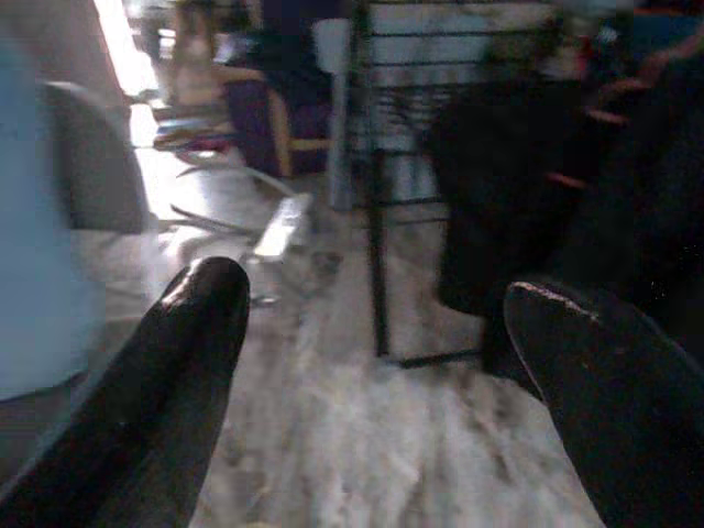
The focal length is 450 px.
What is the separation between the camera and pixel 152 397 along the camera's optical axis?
2.37 inches

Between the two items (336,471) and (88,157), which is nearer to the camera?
(88,157)

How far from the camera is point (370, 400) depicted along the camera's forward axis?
98.0cm

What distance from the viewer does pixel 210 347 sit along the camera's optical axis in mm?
75

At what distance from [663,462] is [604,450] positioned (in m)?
0.011

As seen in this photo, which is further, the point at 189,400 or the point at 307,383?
the point at 307,383

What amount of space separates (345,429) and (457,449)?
226mm

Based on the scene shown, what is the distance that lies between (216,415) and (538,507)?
900mm

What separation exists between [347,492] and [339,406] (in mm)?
185

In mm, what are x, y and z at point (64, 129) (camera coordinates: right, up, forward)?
(-336, 153, 514)

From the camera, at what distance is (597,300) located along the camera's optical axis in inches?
3.09

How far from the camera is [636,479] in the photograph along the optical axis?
0.066m

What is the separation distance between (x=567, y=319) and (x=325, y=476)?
0.867 m

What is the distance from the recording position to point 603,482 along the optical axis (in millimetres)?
73

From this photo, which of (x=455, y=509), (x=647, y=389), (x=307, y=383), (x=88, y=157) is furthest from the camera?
(x=307, y=383)

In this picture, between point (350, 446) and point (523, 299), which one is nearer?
point (523, 299)

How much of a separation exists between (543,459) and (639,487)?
942 mm

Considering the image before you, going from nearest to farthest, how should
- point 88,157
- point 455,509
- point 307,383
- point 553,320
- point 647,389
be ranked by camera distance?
point 647,389
point 553,320
point 88,157
point 455,509
point 307,383

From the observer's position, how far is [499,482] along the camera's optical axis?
0.838m

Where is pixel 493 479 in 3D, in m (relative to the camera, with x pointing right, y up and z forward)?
(0.257, -0.408, 0.844)

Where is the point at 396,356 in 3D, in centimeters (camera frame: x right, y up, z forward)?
(9.3, -22.3, 106.5)

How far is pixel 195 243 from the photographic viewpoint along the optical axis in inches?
56.53

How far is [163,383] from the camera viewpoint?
6.2 cm
